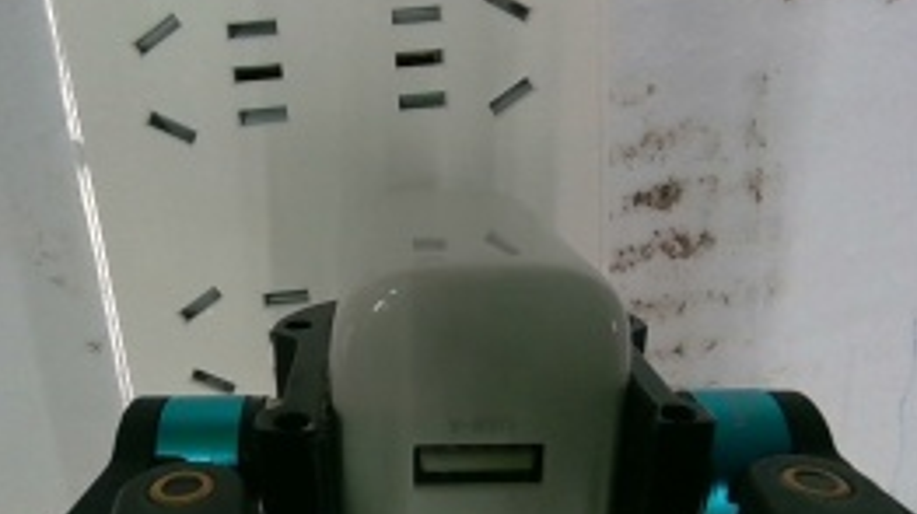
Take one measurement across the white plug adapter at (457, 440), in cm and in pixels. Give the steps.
Actual size ≈ 3.0 cm
Edge pixels: (344, 440), (614, 440)
Size in pixels = 614 − 344 = 270 px
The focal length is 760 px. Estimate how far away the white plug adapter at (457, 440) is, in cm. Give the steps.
Distance from the camera = focal length × actual size ÷ size in pixels = 760 × 3.0 ÷ 270 = 8.4 cm
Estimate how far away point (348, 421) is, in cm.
8.5
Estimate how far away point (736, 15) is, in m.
0.148
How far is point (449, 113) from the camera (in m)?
0.122
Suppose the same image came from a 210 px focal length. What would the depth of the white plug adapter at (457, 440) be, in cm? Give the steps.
Distance from the camera = focal length × actual size ÷ size in pixels = 210 × 3.0 ÷ 270 = 2.3 cm
